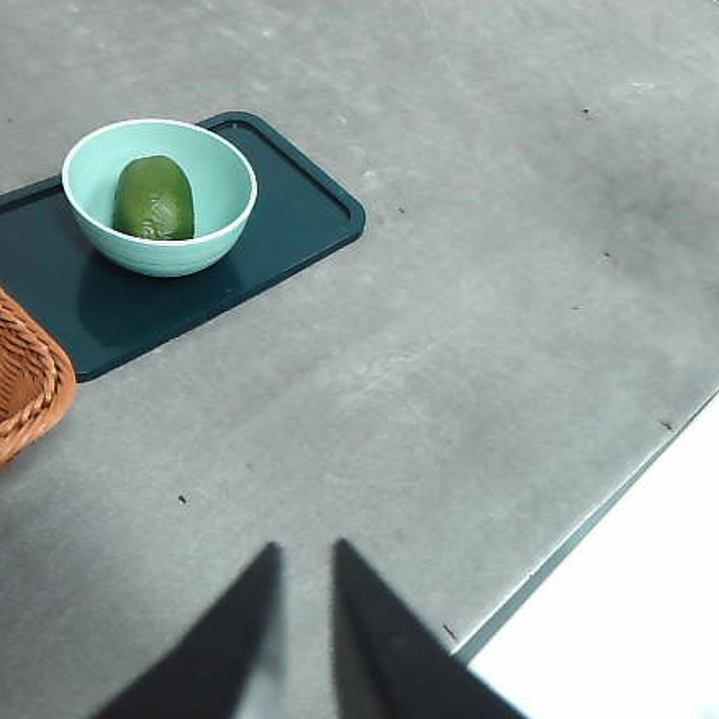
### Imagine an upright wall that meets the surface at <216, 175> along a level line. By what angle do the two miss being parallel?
35°

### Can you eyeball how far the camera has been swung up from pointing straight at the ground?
40°

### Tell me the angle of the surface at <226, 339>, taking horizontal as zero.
0°

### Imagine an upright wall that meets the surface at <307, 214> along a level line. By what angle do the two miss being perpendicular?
1°

